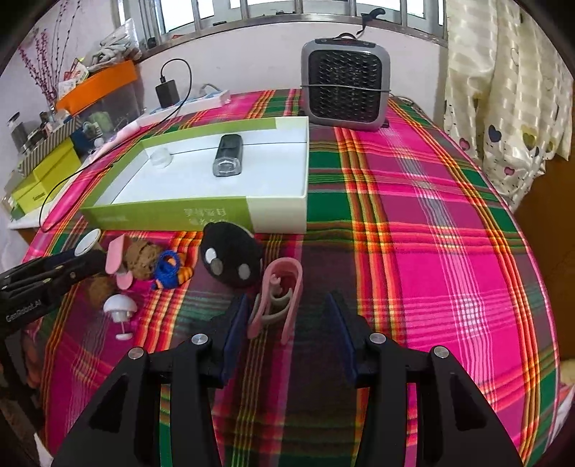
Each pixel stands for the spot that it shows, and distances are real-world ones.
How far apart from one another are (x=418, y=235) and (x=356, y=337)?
0.114m

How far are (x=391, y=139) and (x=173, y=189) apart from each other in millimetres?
281

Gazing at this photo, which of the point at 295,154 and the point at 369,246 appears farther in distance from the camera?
the point at 295,154

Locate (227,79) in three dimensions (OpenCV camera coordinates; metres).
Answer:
(-0.163, -0.452, 0.480)

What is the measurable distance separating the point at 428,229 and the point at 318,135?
0.181m

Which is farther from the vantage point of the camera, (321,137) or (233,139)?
(321,137)

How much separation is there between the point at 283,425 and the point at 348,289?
88mm

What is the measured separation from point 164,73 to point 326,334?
2.487ft

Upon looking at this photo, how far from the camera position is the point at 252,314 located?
0.116m

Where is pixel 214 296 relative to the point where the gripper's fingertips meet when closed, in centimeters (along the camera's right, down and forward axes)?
(-4.7, -0.1, 0.5)

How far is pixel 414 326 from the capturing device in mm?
110

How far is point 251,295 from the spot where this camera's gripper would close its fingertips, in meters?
0.023

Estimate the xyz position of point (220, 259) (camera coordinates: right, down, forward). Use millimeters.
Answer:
(-38, 11, 126)

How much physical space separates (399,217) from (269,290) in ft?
0.393

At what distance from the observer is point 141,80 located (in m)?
0.449

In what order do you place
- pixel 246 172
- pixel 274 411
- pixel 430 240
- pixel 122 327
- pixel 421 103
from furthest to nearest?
1. pixel 421 103
2. pixel 246 172
3. pixel 430 240
4. pixel 122 327
5. pixel 274 411

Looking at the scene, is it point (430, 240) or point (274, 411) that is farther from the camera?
point (430, 240)

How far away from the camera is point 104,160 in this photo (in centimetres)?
32.4

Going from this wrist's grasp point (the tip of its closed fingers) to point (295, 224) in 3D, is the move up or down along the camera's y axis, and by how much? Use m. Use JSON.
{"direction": "up", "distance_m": 0.048}

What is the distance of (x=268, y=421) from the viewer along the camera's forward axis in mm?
85

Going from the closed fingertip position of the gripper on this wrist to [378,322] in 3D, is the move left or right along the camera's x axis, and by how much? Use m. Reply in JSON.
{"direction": "right", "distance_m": 0.053}

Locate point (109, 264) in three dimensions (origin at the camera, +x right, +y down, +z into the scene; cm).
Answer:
(-13.3, 1.8, 12.7)

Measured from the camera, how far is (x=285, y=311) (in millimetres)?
118

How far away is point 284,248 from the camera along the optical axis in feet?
0.501

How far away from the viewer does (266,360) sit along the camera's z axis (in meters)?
0.107

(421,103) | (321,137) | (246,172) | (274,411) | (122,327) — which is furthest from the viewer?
(421,103)

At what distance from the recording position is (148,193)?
0.696ft
